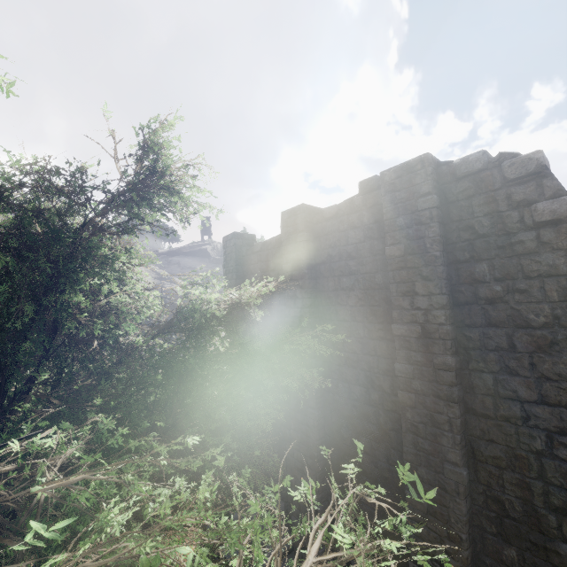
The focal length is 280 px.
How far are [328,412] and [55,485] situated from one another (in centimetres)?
886

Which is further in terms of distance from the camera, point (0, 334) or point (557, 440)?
point (557, 440)

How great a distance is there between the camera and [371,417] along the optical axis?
26.6 feet

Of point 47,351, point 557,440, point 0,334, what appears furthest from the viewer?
point 557,440

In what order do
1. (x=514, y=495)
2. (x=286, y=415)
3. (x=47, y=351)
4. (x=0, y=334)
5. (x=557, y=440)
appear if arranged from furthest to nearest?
(x=286, y=415) > (x=514, y=495) > (x=557, y=440) > (x=47, y=351) > (x=0, y=334)

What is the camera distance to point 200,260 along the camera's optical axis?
76.3 metres

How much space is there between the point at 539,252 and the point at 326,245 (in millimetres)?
5426

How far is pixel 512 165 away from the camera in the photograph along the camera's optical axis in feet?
18.6

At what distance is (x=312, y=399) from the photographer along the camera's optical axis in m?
9.40

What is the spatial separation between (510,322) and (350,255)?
429cm

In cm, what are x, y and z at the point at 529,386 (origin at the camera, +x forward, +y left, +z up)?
(546, -474, -199)

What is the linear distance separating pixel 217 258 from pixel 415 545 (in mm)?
74170

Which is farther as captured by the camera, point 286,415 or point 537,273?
point 286,415

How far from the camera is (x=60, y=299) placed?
10.5ft

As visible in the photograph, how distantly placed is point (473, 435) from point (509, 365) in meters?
1.77

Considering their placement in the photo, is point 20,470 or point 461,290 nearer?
point 20,470

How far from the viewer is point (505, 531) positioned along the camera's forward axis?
570 centimetres

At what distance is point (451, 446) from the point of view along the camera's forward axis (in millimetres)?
6129

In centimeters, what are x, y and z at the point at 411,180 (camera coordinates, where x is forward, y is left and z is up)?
(691, -312, 251)

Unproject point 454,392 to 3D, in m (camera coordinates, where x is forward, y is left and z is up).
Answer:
(6.09, -3.66, -2.33)

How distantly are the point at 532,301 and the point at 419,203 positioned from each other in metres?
3.02

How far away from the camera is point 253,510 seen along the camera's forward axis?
3.91 ft

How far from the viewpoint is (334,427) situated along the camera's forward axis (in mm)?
9141
